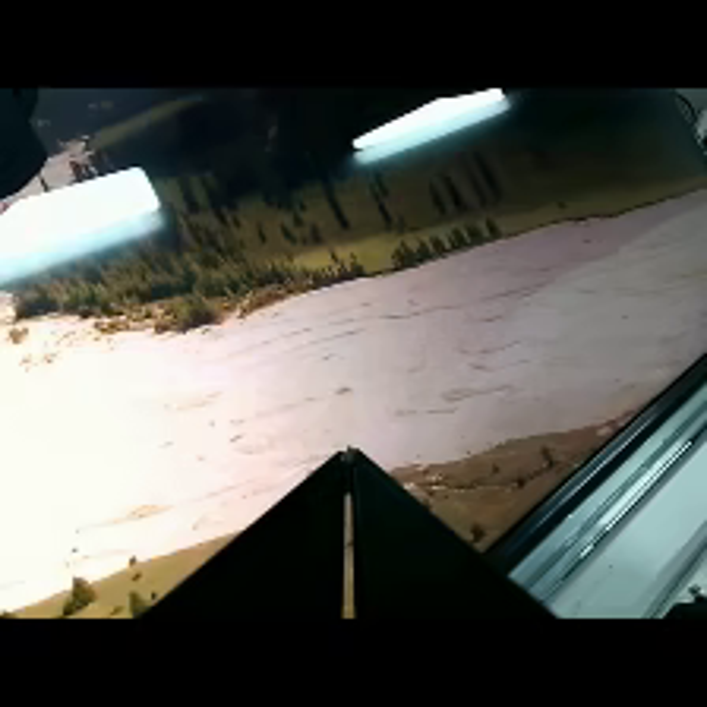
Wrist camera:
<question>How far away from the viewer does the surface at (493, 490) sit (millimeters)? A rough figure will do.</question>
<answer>The camera is 693 mm from the surface at (493, 490).</answer>
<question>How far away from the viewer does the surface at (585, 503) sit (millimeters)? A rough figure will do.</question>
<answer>The camera is 706 mm from the surface at (585, 503).</answer>
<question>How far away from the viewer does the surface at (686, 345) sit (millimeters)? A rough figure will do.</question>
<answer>The camera is 902 mm from the surface at (686, 345).</answer>
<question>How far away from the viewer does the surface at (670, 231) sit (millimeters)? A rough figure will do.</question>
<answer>The camera is 951 mm from the surface at (670, 231).</answer>
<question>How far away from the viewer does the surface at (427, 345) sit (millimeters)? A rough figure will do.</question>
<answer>The camera is 709 mm from the surface at (427, 345).</answer>
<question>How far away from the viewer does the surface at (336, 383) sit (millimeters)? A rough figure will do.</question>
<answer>The camera is 648 mm from the surface at (336, 383).</answer>
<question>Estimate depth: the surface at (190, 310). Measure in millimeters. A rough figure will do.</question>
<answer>Maybe 604 mm.</answer>
